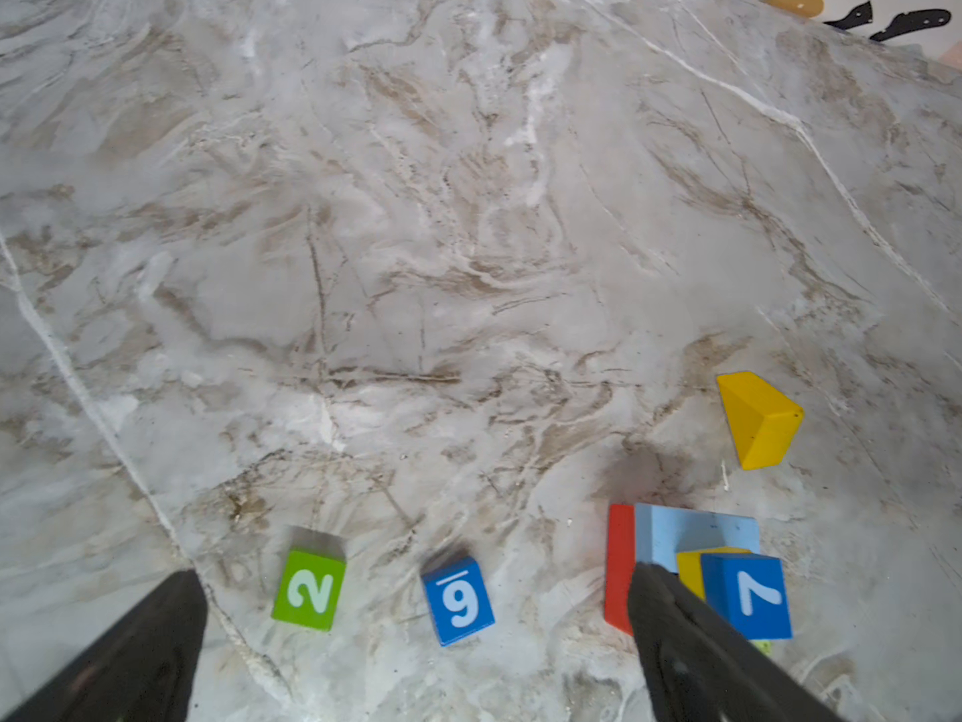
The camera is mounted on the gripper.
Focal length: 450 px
Which way does the yellow block at (765, 418) slide in the picture if it's pulled toward the green cube at (314, 575), right or left? Return JSON.

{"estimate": "left"}

From the camera's view, to catch the yellow block at (765, 418) before it topples sideways into the blue cube at (457, 592), put the support on its right or left side? Return JSON.

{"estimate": "left"}

Would a gripper nudging the green cube at (314, 575) straight to the image's vertical midline push it right or left? Return JSON.

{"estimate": "right"}

